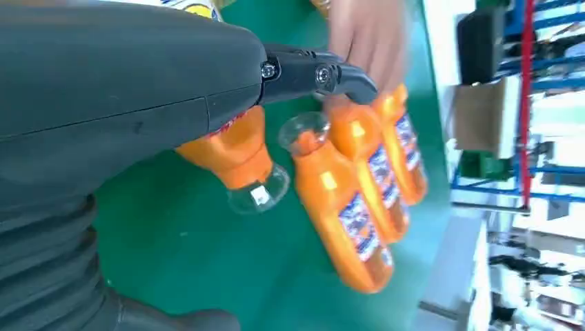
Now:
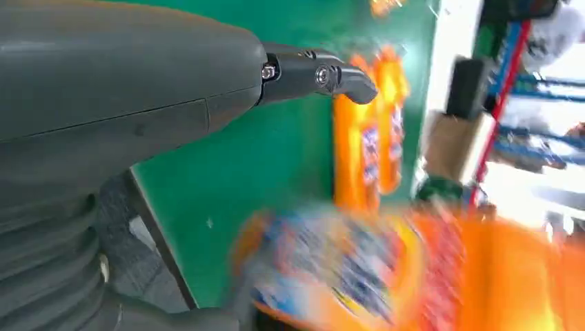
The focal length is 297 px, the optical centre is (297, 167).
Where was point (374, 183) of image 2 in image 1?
[397, 202]
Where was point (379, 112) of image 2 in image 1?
[381, 128]
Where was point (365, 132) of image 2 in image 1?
[370, 159]
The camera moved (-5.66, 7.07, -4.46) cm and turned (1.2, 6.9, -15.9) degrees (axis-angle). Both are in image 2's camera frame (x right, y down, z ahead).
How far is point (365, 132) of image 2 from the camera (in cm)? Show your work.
Match in image 1: (370, 159)
Lens distortion: small
Corrected for the turn = (370, 159) rotated by (-1.2, -6.9, 15.9) degrees = (332, 180)
Disparity in y = 180 − 132 = 48 px
Pixels from centre = 180 − 167 = 13 px
Depth = (focal length × move down − pixels from centre × move ahead) ÷ disparity = (297 × 7.07 − 13 × (-4.46)) ÷ 48 = (2099.79 − (-57.98)) ÷ 48 = 2157.77 ÷ 48 = 45.0 cm
